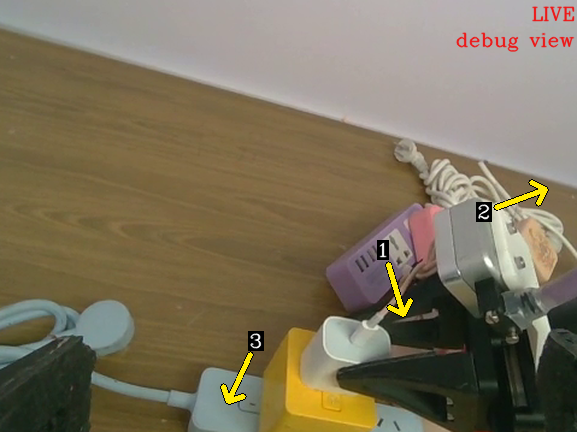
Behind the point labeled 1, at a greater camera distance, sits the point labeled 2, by 503 millimeters.
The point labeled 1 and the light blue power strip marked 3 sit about 142 millimeters from each other.
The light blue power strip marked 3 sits 331 millimeters from the camera.
